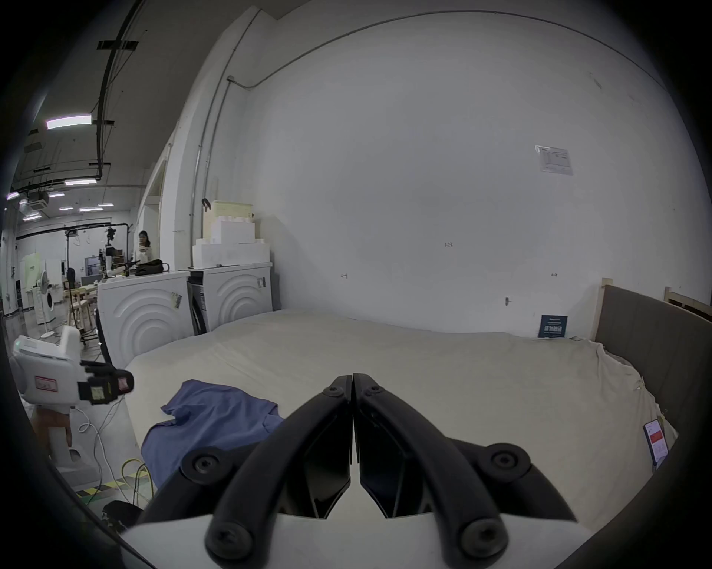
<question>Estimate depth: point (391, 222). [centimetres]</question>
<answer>117.4 centimetres</answer>
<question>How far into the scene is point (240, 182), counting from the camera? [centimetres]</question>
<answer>184.3 centimetres</answer>
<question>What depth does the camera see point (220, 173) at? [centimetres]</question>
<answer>173.2 centimetres</answer>
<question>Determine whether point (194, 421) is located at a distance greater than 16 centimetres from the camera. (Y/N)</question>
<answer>Y</answer>
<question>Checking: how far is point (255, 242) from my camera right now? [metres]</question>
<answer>1.434 metres</answer>
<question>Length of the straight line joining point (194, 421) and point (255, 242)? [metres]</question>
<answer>1.313 metres</answer>
